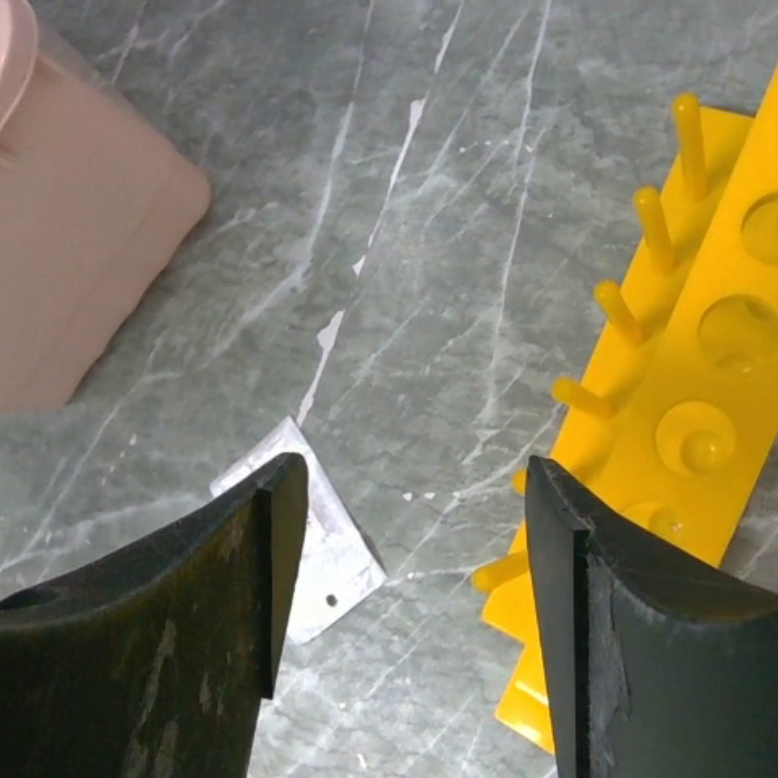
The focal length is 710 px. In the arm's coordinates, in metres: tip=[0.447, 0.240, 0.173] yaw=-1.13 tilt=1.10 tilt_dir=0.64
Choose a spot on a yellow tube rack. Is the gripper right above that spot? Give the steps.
Yellow tube rack: pixel (748, 324)
Where the gripper would land: (574, 498)
Offset right in the picture ≈ 0.069 m
Offset up in the picture ≈ 0.046 m
Picture right, in the arm's axes = (cos(yaw), sin(yaw)) = (cos(-1.13), sin(-1.13)) = (0.427, -0.904)
Picture up, in the arm's axes = (-sin(yaw), cos(yaw)) = (0.904, 0.427)
Move = offset right × picture right + offset up × picture up = 0.069 × (0.427, -0.904) + 0.046 × (0.904, 0.427) = (0.071, -0.043) m
Goal = tip + move = (0.447, 0.240) + (0.071, -0.043) = (0.518, 0.197) m
Length of the move = √(0.071² + (-0.043)²) = 0.083 m
Lined up (within 0.02 m)? 0.083 ≥ 0.02, so no
